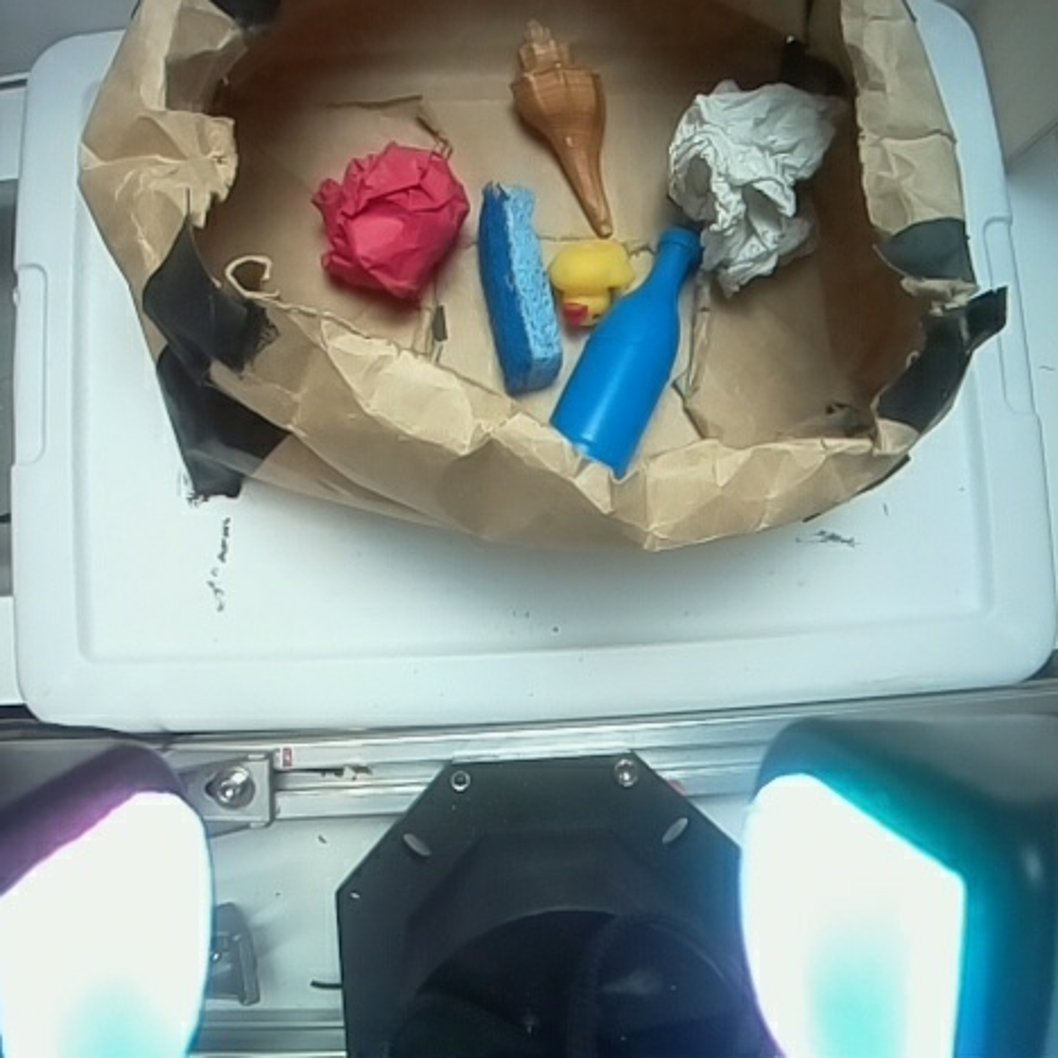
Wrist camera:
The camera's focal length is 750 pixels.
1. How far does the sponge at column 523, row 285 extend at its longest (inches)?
3.0 in
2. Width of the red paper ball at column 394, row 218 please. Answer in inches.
2.1 in
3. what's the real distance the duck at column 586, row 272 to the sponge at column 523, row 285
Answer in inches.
1.0 in
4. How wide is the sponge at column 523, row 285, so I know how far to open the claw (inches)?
0.9 in
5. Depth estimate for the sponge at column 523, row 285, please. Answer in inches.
10.6 in
